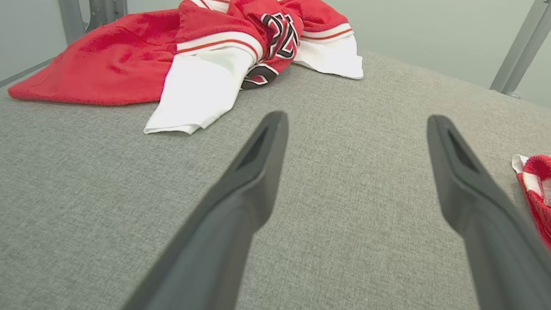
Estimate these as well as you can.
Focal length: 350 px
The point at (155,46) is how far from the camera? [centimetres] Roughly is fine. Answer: Around 38 cm.
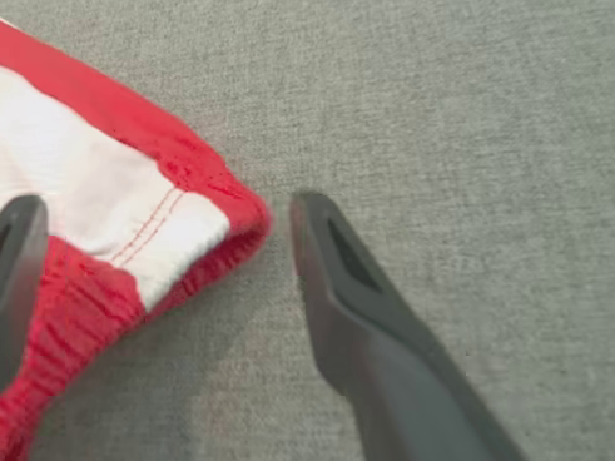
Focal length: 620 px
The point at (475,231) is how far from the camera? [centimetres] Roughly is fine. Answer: Around 14 cm.
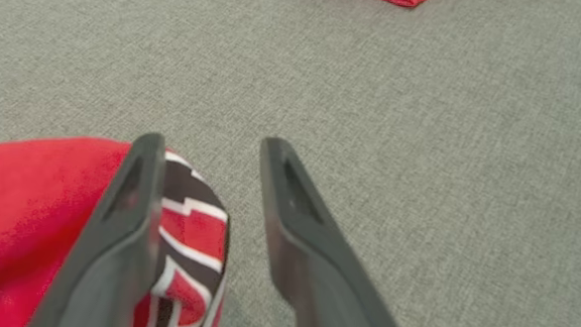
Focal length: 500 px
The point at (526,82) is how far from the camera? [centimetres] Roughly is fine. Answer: Around 26 cm.
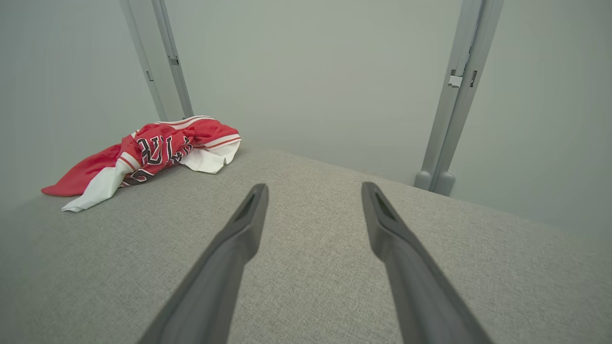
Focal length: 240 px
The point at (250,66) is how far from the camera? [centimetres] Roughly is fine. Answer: Around 76 cm.
